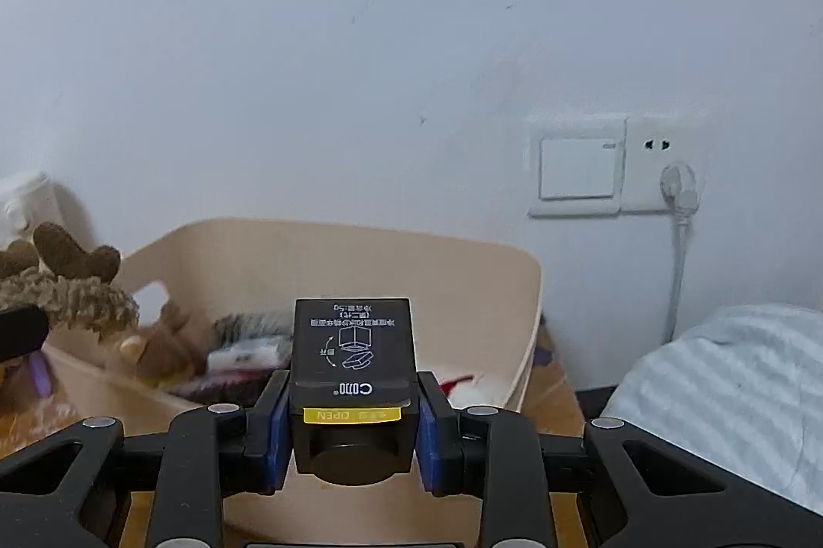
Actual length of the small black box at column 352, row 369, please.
4.5 cm.
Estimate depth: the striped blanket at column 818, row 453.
It's 25.5 cm away.
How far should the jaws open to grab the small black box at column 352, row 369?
It's about 2.8 cm across.
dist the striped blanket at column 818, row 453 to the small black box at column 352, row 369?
I get 33.6 cm.
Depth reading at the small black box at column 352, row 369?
That's 12.4 cm.
